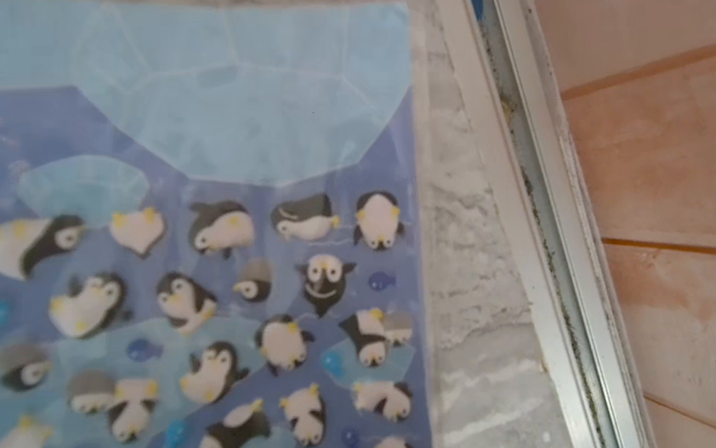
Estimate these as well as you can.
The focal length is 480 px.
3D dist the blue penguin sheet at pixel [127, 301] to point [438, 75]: 7.4 centimetres
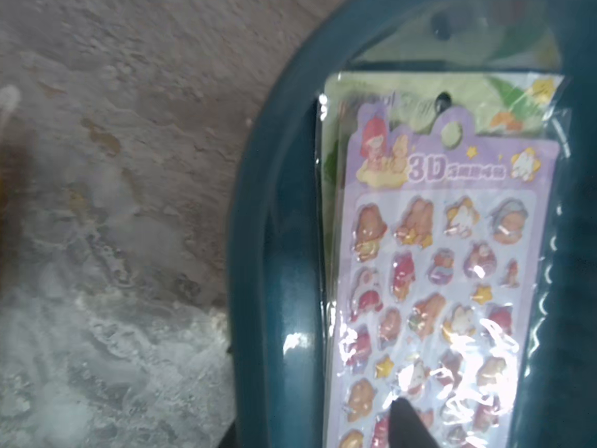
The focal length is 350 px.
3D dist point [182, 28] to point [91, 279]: 7.8 centimetres
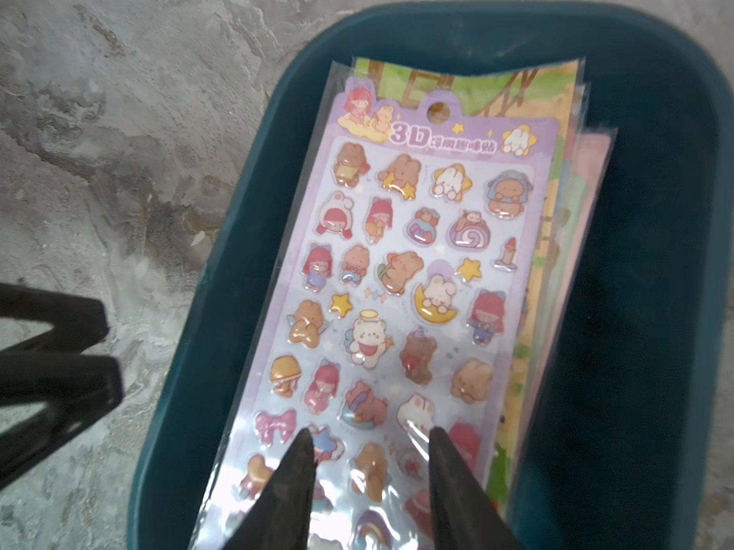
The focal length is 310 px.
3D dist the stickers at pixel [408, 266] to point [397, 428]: 5.9 centimetres
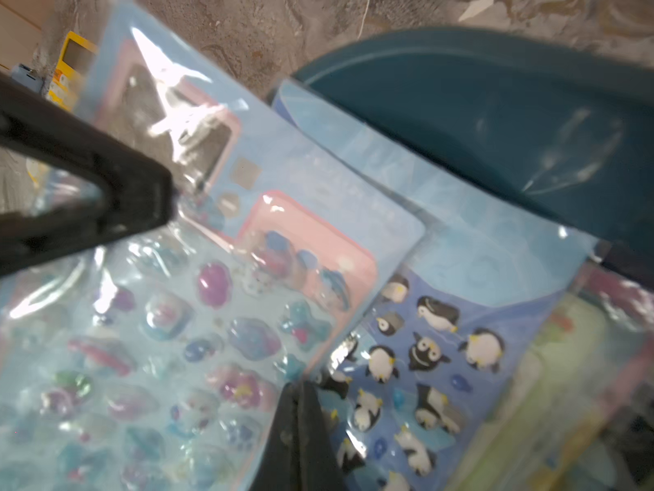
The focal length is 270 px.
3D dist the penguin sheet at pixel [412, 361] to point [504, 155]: 5.9 centimetres
